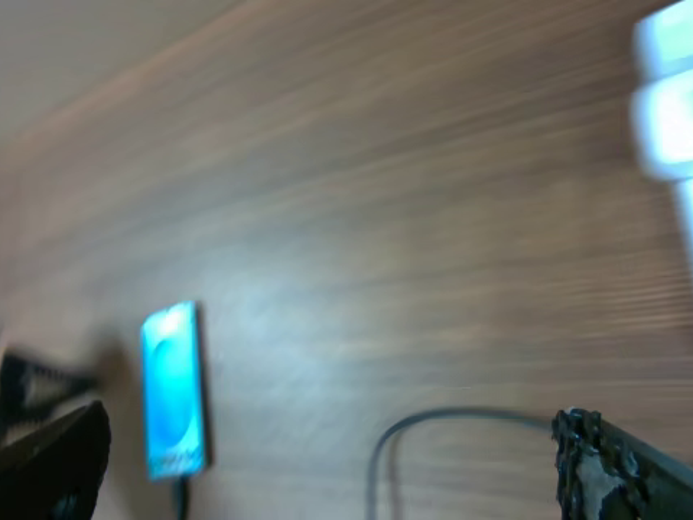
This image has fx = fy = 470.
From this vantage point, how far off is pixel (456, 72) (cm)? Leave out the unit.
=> 35.2
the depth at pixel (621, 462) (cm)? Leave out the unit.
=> 7.6
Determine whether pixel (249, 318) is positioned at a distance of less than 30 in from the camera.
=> Yes
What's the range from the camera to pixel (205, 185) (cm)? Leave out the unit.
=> 45.6
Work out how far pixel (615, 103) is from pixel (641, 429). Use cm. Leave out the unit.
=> 19.3
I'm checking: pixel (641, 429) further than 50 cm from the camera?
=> No
